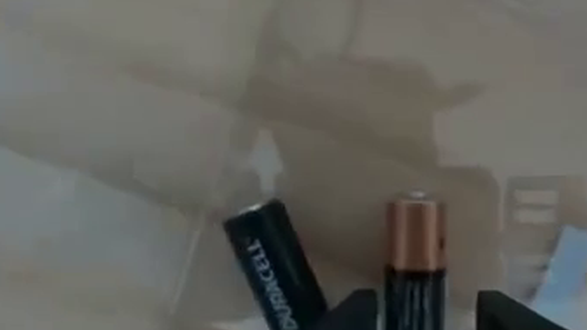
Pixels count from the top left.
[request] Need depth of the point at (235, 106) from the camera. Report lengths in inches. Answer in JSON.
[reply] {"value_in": 5.3}
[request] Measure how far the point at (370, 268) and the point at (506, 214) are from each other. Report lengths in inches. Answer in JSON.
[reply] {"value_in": 1.4}
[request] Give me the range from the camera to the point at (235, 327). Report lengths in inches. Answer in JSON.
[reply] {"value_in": 5.5}
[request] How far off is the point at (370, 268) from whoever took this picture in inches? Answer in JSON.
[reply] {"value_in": 5.3}
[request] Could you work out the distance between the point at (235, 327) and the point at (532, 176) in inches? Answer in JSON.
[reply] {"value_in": 3.2}
